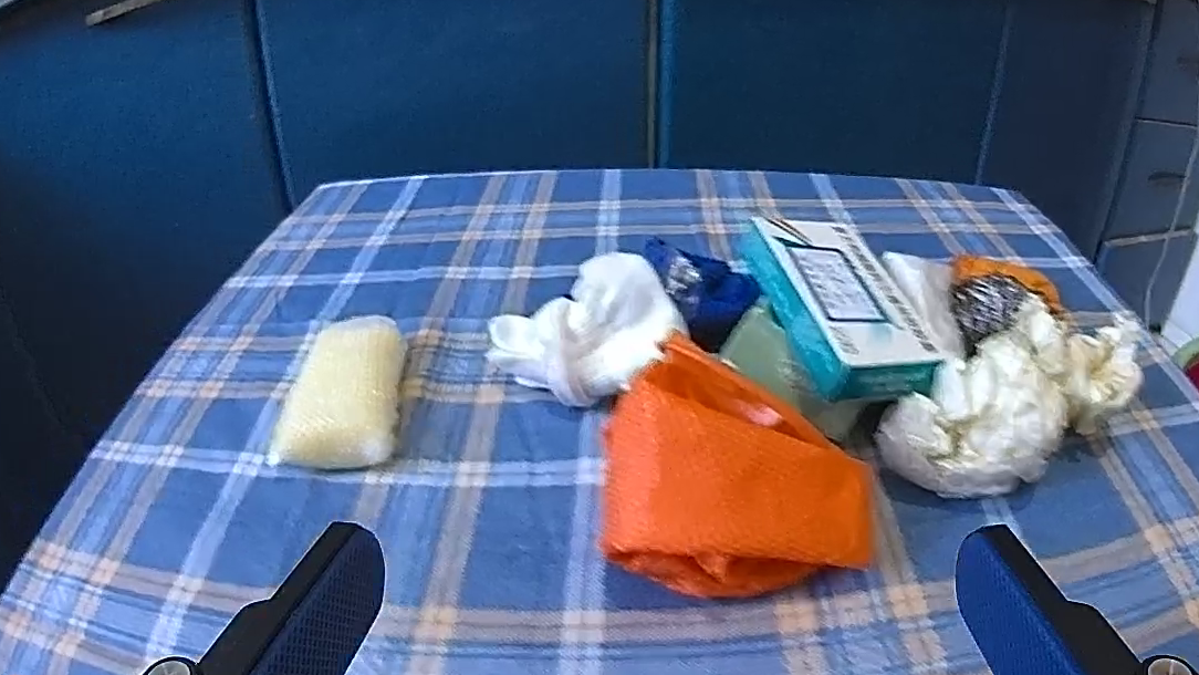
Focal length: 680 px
[request] Measure the width of the orange textured glove @ (x=731, y=495) from the image. [m] Digits only.
[reply] 0.080
[request] What distance separates the white cloth @ (x=583, y=345) from the camera (m)? Digits only.
[reply] 0.275
[request] How far is it from the white cloth @ (x=583, y=345) over to the orange textured glove @ (x=731, y=495) (m)? Digits only.
[reply] 0.107
